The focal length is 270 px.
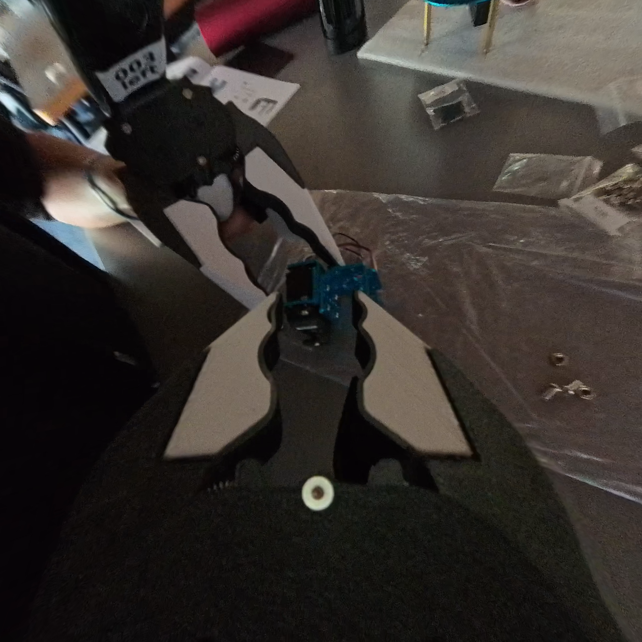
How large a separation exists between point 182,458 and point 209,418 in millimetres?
11

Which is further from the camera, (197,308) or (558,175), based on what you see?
(197,308)

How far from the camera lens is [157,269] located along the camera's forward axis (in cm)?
32.4

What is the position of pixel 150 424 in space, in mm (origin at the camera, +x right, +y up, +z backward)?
(-43, -26, -68)

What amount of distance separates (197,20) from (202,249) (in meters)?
0.490

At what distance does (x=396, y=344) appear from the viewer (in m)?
0.096

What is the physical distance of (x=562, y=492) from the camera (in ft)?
0.467

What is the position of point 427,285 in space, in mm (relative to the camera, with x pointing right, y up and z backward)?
(82, 28, -208)

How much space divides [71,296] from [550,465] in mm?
372

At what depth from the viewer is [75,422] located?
0.180 m

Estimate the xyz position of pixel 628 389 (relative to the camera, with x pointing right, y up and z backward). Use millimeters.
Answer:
(169, -37, -148)

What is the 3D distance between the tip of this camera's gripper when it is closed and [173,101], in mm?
150

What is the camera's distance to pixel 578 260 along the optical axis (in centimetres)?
17.9

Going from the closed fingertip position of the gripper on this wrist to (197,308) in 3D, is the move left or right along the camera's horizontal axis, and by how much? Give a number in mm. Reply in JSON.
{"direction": "left", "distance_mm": 128}

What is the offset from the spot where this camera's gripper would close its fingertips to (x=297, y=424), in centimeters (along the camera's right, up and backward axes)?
(-1.7, -9.3, -5.1)

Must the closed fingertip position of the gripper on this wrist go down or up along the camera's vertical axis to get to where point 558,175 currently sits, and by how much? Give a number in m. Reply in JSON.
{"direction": "up", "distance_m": 0.096}

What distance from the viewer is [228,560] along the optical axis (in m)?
0.043

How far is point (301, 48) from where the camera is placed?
1.291 ft

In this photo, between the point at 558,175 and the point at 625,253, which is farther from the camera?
the point at 558,175

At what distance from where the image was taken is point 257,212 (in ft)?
0.701

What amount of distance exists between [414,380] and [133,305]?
13.50 inches

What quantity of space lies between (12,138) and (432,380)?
443mm

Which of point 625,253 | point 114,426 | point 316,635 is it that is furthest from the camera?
point 114,426

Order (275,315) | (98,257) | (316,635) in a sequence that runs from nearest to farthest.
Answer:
(316,635) < (275,315) < (98,257)

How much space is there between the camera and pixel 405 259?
0.728 ft

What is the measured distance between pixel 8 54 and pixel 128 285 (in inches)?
66.29

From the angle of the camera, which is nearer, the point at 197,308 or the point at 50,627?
the point at 50,627
